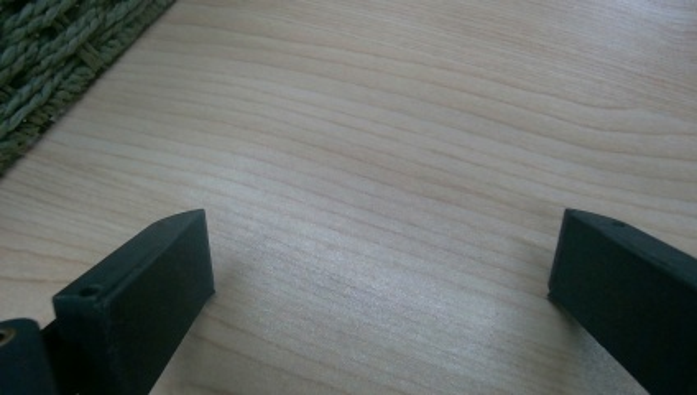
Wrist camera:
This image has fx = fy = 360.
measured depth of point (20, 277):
10.2 centimeters.
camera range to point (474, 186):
11.2 centimeters.
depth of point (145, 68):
13.7 centimeters.
